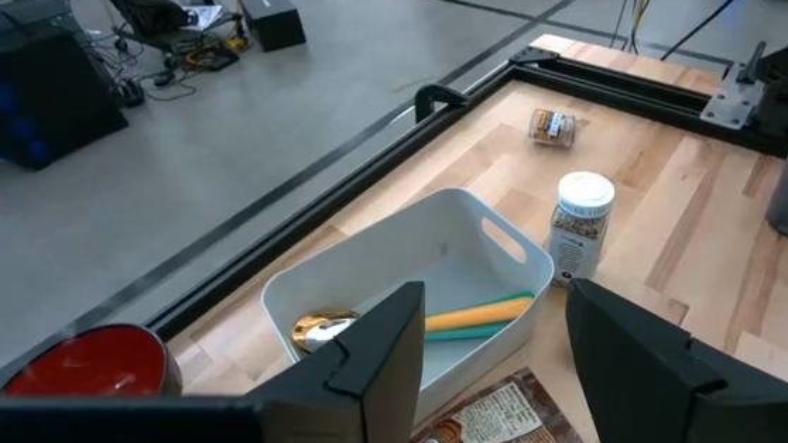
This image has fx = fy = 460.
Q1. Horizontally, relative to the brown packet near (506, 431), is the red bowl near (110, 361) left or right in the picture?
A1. left

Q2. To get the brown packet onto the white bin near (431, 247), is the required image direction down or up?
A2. up

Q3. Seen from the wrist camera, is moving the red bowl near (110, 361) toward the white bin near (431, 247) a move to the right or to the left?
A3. right

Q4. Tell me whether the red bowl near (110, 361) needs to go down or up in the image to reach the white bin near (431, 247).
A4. up

